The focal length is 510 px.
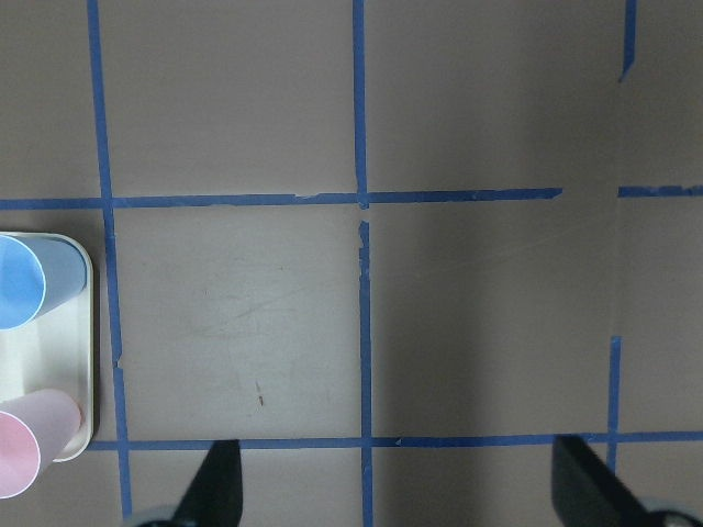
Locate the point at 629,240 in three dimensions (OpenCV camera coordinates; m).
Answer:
(0.253, -0.021, 0.480)

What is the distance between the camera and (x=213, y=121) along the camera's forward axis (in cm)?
46.4

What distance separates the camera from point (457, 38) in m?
0.453

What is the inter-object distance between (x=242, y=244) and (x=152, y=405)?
0.603 ft

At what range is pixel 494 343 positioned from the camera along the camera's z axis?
49.4cm

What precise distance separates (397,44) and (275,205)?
0.593 feet

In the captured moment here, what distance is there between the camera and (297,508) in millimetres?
516

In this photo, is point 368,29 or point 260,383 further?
point 260,383

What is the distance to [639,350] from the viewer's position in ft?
1.625

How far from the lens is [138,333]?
19.35 inches

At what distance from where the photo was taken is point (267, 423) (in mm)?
504

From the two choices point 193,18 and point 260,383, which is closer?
point 193,18

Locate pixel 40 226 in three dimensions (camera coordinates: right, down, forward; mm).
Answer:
(-299, -34, 478)

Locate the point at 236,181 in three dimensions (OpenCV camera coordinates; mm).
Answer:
(-114, -75, 472)

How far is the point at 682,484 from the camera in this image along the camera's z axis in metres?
0.515

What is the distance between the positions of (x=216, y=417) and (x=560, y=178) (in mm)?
399

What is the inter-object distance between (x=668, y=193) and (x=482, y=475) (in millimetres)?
324

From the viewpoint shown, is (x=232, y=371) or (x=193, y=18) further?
(x=232, y=371)

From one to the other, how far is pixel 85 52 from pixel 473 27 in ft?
1.134

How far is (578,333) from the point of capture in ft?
1.616

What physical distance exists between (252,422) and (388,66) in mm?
360
